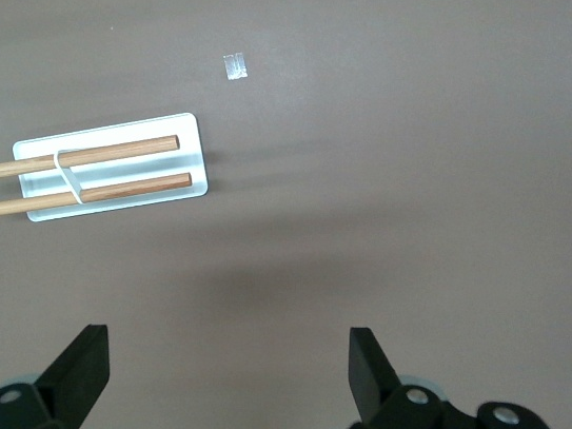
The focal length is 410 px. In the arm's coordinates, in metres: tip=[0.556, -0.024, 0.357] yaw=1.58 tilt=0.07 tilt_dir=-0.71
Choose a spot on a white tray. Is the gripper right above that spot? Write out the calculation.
White tray: at (185, 159)
Going straight down, the gripper lands at: (260, 190)
Offset right in the picture ≈ -0.094 m
Offset up in the picture ≈ 0.042 m
Picture right, in the arm's axes = (cos(yaw), sin(yaw)) = (cos(1.58), sin(1.58)) = (-0.009, 1.000)
Picture up, in the arm's axes = (-sin(yaw), cos(yaw)) = (-1.000, -0.009)
Move = offset right × picture right + offset up × picture up = -0.094 × (-0.009, 1.000) + 0.042 × (-1.000, -0.009) = (-0.041, -0.094) m
Goal = tip + move = (0.556, -0.024) + (-0.041, -0.094) = (0.515, -0.118) m
Distance to move = √((-0.041)² + (-0.094)²) = 0.103 m
Lined up (within 0.02 m)? 0.103 ≥ 0.02, so no
